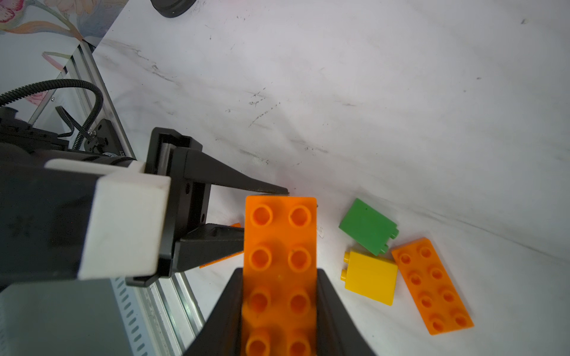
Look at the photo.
the green brick at (365, 224) depth - 17.8 cm.
fingertips to the orange brick at (280, 242) - 2.6 cm.
end effector to the yellow brick at (369, 276) axial - 5.4 cm.
sideways offset of the yellow brick at (369, 276) from fingertips - Right 7.8 cm.
